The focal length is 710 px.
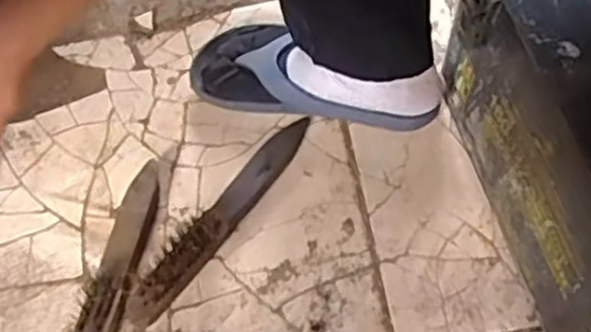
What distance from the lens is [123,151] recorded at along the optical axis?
2.321 feet

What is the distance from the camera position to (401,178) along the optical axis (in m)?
0.676

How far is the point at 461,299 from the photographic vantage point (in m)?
0.627

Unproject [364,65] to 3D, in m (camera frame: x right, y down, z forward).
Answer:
(0.059, -0.086, 0.594)

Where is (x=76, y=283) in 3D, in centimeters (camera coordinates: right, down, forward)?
(-19.8, 10.5, 65.0)

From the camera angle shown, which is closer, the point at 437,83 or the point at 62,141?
the point at 437,83

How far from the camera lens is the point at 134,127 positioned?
720 millimetres

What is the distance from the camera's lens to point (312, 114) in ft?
2.257

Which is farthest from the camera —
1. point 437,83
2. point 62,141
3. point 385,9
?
point 62,141

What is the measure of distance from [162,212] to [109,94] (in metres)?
0.151

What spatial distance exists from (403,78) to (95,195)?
31.5cm

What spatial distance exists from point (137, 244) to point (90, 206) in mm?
71

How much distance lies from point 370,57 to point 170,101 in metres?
0.241

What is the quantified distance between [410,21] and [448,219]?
7.62 inches

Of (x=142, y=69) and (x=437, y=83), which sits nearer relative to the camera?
(x=437, y=83)

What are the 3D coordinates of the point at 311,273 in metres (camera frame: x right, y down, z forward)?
(0.014, 0.095, 0.645)

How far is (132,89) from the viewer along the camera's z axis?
74.1cm

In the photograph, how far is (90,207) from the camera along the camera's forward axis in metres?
0.681

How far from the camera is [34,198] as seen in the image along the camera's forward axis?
0.687 meters

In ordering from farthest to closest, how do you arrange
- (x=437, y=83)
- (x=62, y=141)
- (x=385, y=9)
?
(x=62, y=141) → (x=437, y=83) → (x=385, y=9)

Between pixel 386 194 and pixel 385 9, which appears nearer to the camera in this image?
pixel 385 9

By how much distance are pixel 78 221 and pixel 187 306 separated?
0.449 ft

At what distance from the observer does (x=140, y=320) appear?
0.625 metres
